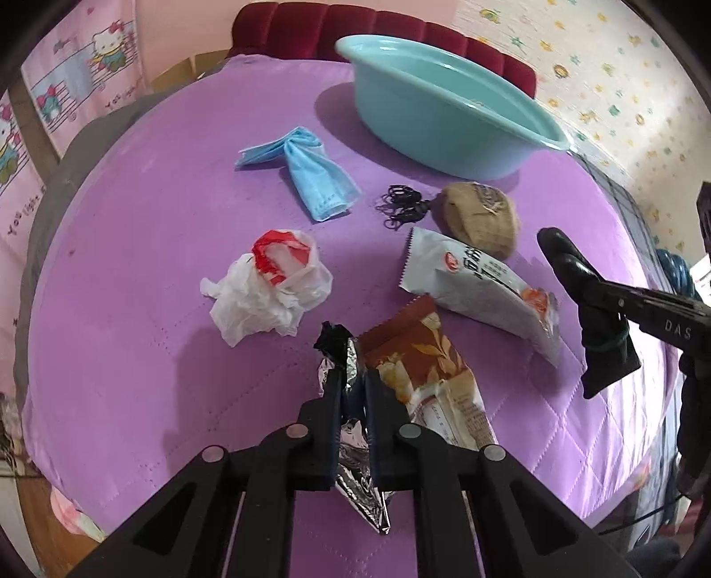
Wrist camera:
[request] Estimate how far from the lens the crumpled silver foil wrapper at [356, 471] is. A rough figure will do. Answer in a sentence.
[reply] The camera sees the crumpled silver foil wrapper at [356, 471] at a depth of 0.11 metres.
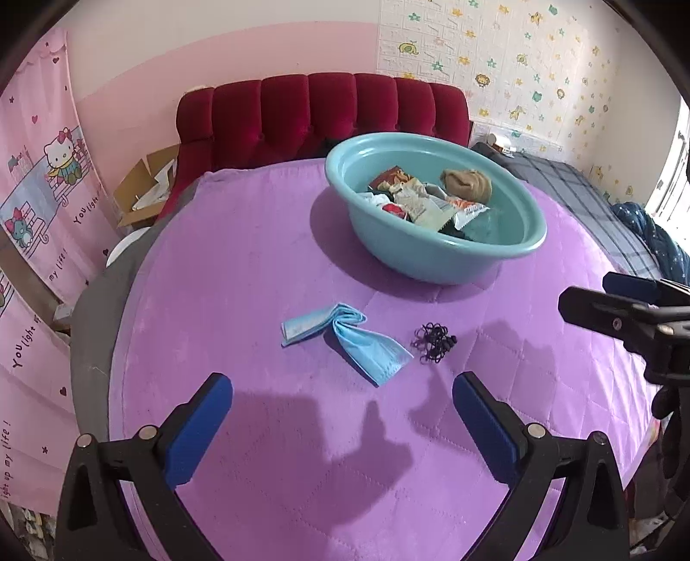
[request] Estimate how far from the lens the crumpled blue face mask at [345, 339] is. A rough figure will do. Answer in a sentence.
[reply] The camera sees the crumpled blue face mask at [345, 339] at a depth of 0.21 metres.
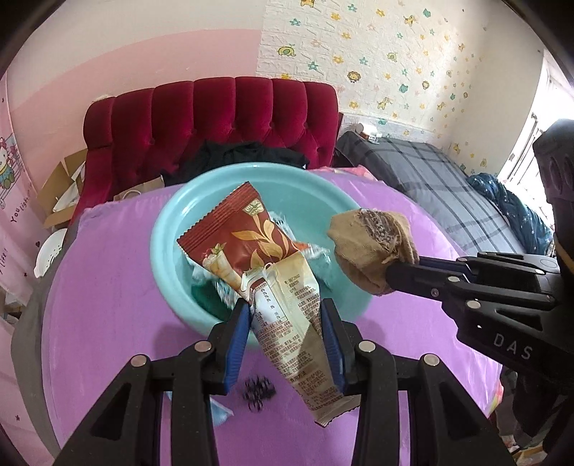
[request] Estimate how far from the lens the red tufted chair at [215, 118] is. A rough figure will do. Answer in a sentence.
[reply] The camera sees the red tufted chair at [215, 118] at a depth of 0.79 metres.
